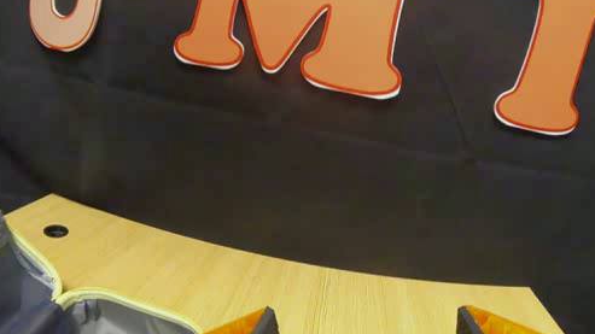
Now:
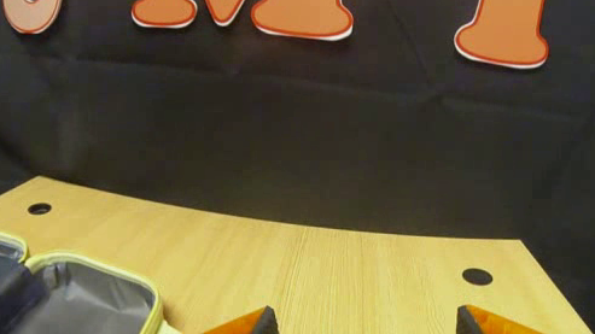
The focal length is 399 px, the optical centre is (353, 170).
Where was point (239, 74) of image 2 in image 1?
[279, 120]
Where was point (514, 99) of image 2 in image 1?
[541, 162]
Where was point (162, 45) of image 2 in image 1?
[202, 82]
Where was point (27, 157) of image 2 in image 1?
[42, 174]
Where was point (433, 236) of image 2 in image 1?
[451, 283]
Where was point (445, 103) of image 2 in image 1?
[478, 162]
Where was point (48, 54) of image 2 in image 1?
[77, 75]
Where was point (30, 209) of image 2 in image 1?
[46, 230]
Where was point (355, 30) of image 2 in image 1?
[402, 90]
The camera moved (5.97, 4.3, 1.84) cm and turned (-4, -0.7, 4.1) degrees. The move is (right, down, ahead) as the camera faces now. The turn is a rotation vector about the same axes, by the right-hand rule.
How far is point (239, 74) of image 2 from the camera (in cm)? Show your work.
Same point in image 1: (279, 120)
Lens distortion: too large to triangulate
Depth by eye ~ 55.9 cm
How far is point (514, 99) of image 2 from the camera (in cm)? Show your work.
Same point in image 1: (541, 162)
Lens distortion: too large to triangulate
Depth by eye ~ 55.6 cm
